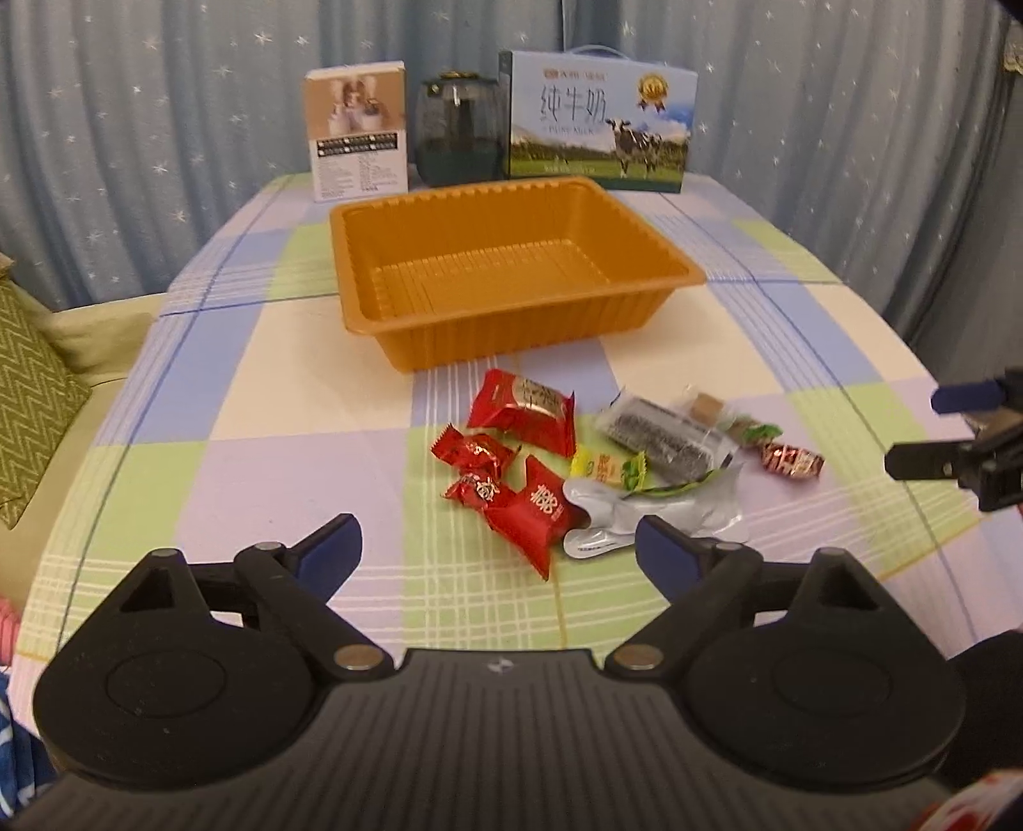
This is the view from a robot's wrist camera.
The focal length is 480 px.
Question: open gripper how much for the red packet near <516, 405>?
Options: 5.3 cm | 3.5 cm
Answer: 3.5 cm

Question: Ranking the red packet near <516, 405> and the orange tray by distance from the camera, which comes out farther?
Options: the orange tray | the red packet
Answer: the orange tray

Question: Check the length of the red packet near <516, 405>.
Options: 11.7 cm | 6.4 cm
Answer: 6.4 cm

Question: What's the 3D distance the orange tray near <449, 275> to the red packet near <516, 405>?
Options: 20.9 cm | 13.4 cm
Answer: 20.9 cm

